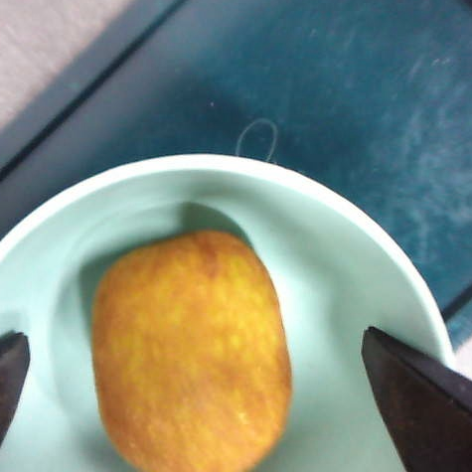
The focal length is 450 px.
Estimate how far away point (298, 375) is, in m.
0.154
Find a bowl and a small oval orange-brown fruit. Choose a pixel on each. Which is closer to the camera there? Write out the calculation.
Bowl: pixel (344, 280), depth ≈ 13.6 cm
Small oval orange-brown fruit: pixel (194, 385), depth ≈ 11.3 cm
Comparison: 11.3 < 13.6
Closer to the camera: small oval orange-brown fruit
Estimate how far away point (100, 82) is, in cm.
16.2
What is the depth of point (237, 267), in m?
0.125
